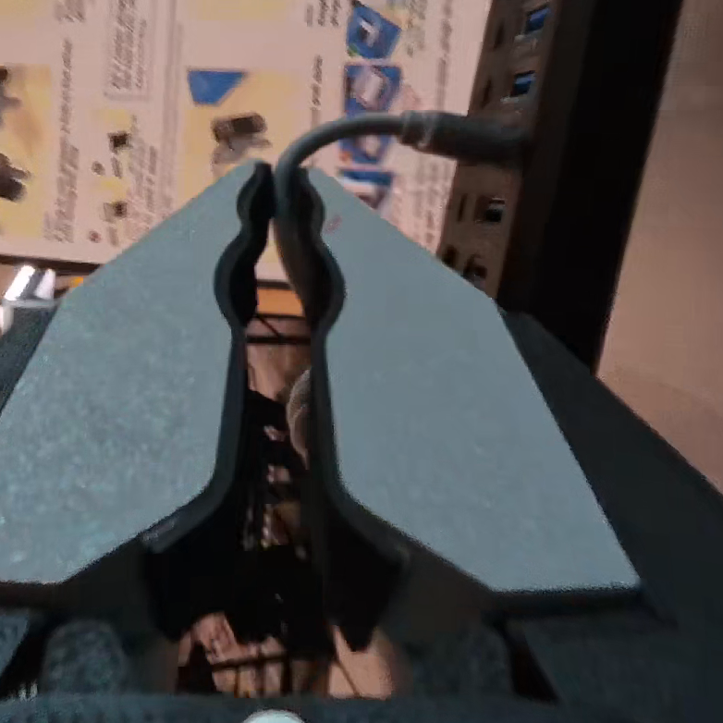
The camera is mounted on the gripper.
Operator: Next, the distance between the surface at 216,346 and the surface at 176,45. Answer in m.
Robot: 0.367 m
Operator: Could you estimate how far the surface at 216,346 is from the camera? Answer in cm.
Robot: 8.9 cm
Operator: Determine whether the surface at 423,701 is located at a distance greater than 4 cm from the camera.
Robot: yes
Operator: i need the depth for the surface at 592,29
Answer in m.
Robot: 0.136 m
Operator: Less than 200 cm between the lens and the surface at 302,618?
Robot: no
